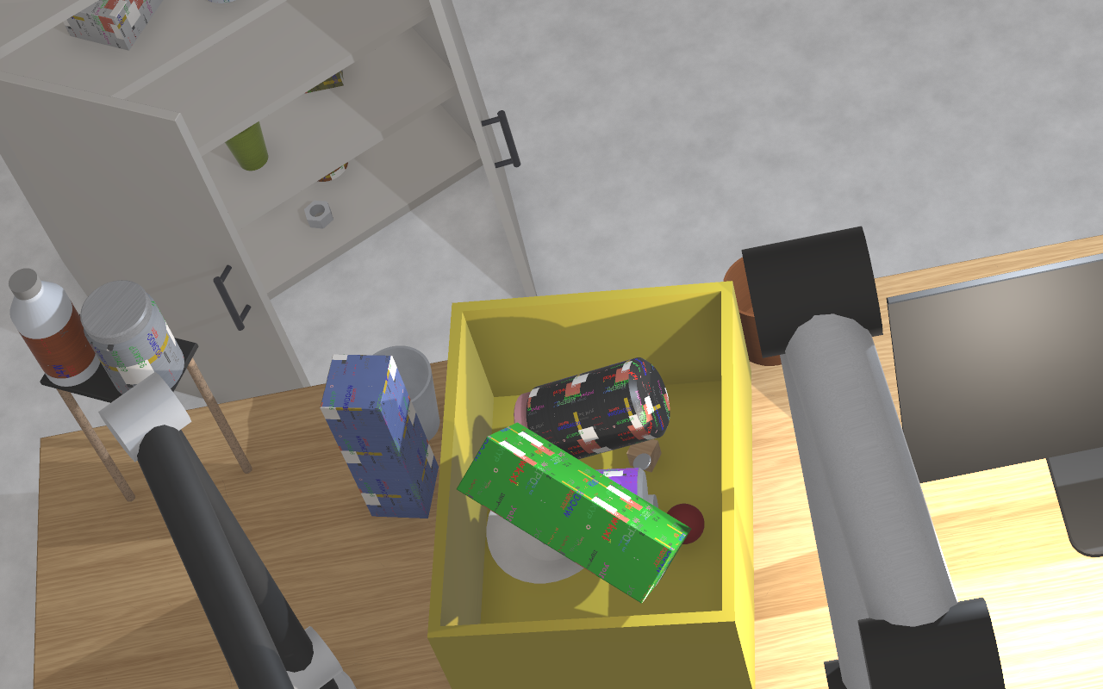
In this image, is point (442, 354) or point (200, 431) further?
point (442, 354)

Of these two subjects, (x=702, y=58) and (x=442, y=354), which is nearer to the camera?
(x=442, y=354)

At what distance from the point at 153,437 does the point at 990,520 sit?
2.923 ft

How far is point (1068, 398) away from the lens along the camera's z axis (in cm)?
236.9

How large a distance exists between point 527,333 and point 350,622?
361 mm

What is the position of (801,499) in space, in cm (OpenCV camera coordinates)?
(26.5, 16.3, 256.9)

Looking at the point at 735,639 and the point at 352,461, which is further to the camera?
the point at 352,461

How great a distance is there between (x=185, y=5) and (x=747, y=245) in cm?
90.8

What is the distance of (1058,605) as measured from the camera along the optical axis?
244.5 centimetres

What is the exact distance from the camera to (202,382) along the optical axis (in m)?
2.574

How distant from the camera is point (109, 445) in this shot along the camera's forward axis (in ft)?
9.110

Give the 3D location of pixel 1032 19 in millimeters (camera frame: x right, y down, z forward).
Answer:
(752, -508, 3800)

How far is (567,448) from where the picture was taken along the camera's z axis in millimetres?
2515

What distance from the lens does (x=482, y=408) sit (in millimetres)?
2648

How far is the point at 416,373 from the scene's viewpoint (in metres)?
2.683

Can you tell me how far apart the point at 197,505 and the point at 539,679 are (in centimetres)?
46.1

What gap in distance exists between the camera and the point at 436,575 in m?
2.398

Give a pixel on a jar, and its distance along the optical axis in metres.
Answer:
(598,408), 2.484 metres
